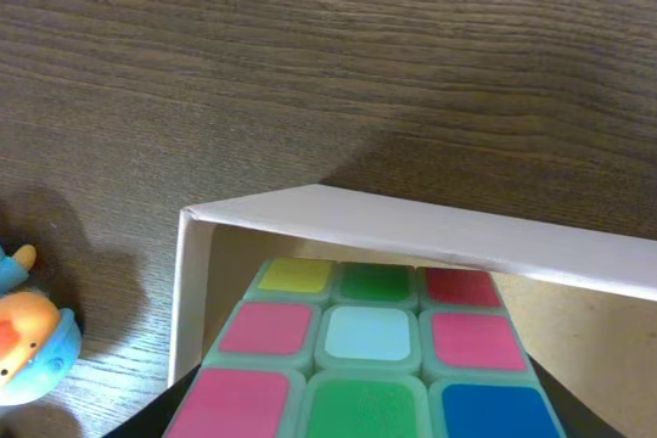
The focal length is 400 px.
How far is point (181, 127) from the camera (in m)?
0.20
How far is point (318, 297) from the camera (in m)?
0.09
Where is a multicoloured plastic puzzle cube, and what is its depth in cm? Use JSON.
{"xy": [333, 365], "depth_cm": 7.4}
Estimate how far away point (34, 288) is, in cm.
22.4
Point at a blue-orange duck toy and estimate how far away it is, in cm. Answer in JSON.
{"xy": [22, 333], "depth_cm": 18.8}
